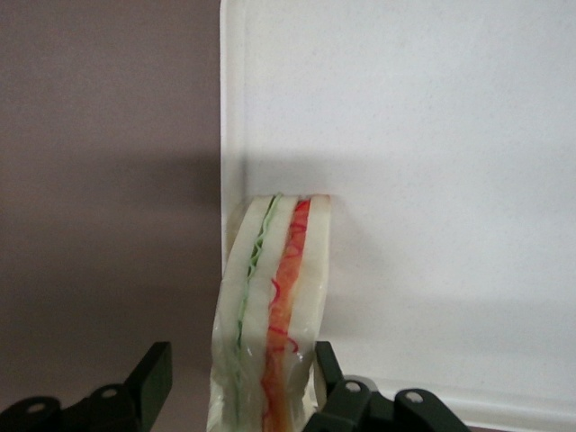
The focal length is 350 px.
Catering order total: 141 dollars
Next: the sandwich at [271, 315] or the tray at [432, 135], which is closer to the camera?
Between the tray at [432, 135] and the sandwich at [271, 315], the nearer to the camera turns out to be the sandwich.
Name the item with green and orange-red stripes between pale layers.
A sandwich in clear wrapping
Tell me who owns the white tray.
The photo doesn't show who owns the tray, so I can't tell.
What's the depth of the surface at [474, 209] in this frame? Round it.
The camera is separated from the surface at [474, 209] by 8 inches.
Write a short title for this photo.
Wrapped sandwich by a white tray
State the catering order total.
The catering order total is 141 dollars.
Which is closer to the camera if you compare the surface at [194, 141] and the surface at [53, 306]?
Comparing how far the surface at [194, 141] and the surface at [53, 306] are from the camera, the nearer is the surface at [194, 141].
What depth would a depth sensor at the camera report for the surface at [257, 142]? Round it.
The depth of the surface at [257, 142] is 8 inches.
